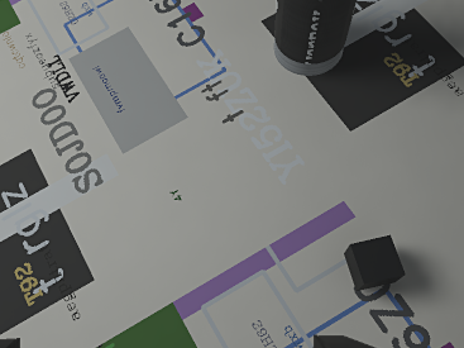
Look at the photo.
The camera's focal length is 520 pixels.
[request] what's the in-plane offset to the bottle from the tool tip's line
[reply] Move 8.9cm to the right and 12.6cm up to align with the bottle.
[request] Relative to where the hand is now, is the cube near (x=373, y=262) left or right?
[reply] Looks like right.
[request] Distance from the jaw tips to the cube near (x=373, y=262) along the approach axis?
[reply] Around 15.0cm forward.
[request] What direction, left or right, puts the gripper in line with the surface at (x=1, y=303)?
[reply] I'd say left.
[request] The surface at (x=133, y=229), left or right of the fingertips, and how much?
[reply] It's 2.3cm to the left.
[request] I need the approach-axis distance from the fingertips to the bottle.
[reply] Around 17.9cm forward.
